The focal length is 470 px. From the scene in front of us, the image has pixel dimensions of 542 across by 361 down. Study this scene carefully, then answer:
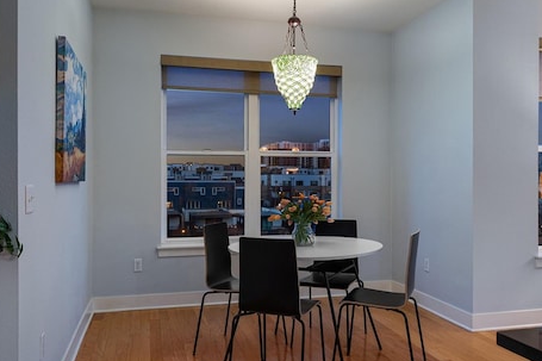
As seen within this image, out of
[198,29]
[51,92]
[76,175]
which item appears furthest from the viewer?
[198,29]

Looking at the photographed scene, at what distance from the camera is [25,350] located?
1.91m

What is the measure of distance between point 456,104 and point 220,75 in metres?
2.14

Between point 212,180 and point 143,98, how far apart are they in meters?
0.98

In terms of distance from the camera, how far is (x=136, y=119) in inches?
169

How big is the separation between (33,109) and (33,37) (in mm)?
309

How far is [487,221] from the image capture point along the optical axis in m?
3.61

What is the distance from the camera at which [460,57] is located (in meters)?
3.76

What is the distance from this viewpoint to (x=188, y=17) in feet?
14.4

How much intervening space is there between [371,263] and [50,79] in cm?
343

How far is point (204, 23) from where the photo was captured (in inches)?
174

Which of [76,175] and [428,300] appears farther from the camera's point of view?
[428,300]

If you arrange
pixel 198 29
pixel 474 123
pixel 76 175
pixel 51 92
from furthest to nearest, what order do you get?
pixel 198 29, pixel 474 123, pixel 76 175, pixel 51 92

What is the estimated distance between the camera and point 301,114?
483cm

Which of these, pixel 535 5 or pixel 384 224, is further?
pixel 384 224

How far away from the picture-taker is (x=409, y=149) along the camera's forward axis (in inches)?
176

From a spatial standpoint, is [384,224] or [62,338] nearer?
[62,338]

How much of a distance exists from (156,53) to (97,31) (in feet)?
1.73

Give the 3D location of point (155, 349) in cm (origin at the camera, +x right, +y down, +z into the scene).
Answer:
(-79, 116, 322)

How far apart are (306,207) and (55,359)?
1661 millimetres

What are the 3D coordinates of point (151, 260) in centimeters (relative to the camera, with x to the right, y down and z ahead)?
(-108, 73, 430)

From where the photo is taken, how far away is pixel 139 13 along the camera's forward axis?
431 cm

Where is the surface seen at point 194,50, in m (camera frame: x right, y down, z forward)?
(-0.70, -1.20, 4.42)
